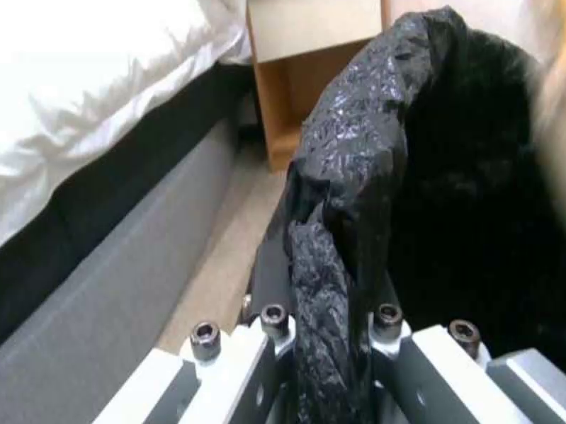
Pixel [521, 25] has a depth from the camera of 112.5 cm.
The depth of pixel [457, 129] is 17.4 cm.
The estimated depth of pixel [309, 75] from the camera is 134.2 cm.
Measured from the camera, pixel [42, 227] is 49.4 cm away.
